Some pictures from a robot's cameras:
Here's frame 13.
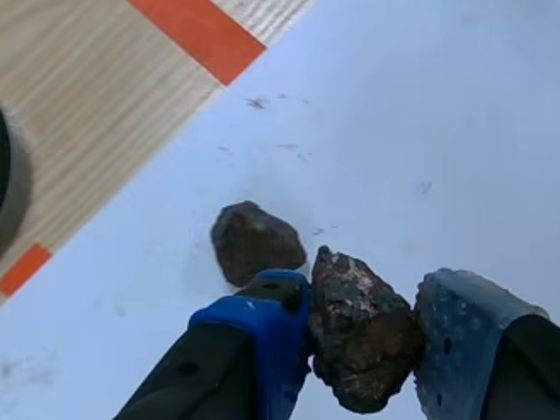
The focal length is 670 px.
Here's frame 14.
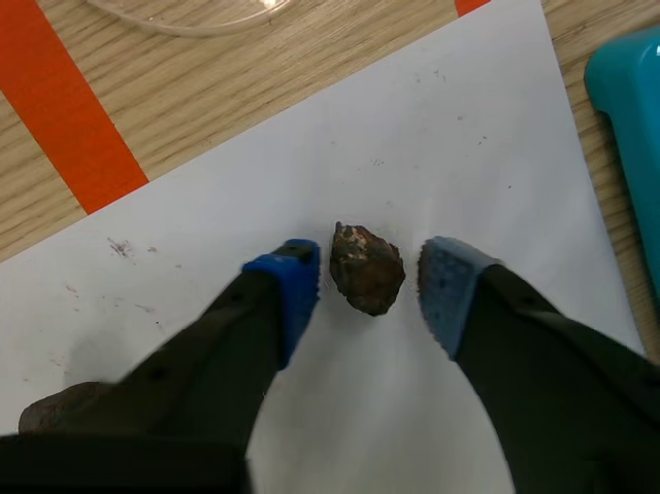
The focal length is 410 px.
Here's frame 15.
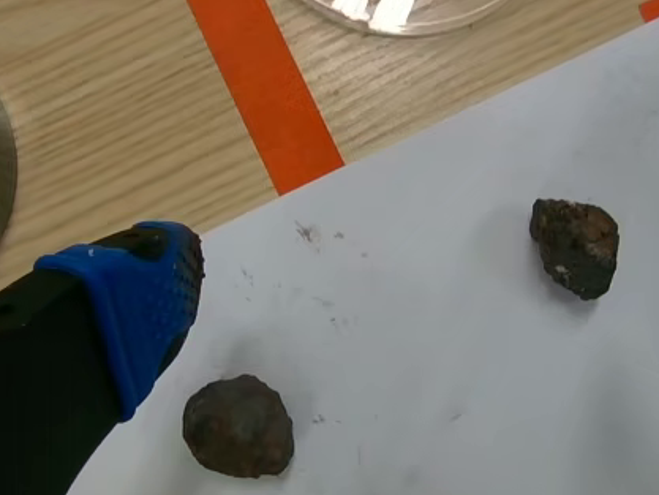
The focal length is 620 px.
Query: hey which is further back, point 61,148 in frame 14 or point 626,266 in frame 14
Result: point 626,266 in frame 14
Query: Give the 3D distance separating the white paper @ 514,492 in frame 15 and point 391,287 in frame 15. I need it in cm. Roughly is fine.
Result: 6
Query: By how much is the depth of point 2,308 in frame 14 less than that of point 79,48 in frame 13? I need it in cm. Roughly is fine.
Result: 13
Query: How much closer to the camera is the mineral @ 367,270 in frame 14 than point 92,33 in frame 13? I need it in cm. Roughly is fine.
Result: 13
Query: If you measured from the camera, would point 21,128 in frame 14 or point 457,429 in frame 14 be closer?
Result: point 21,128 in frame 14
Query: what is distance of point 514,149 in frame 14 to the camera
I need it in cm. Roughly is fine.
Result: 12
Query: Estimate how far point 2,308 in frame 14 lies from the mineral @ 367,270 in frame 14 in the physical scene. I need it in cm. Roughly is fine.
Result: 11
